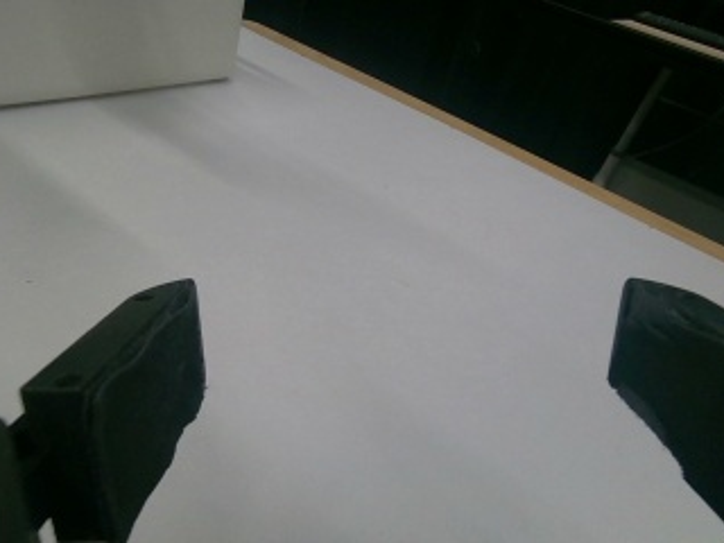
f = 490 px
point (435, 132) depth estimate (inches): 18
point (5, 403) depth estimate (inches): 6
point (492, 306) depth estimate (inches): 10
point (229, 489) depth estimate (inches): 6
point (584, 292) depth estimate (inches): 12
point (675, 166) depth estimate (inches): 67
